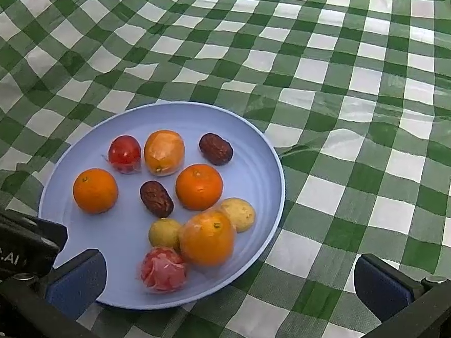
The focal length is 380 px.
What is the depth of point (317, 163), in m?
0.327
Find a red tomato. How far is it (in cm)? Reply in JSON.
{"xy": [124, 151], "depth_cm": 32.5}
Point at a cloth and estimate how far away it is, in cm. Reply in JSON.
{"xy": [417, 3], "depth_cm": 45.8}
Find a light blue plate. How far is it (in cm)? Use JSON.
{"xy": [252, 176], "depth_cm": 31.4}
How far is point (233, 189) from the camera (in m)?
0.309
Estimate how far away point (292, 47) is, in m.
0.442
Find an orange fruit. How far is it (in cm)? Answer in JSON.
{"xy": [95, 188], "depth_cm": 29.5}
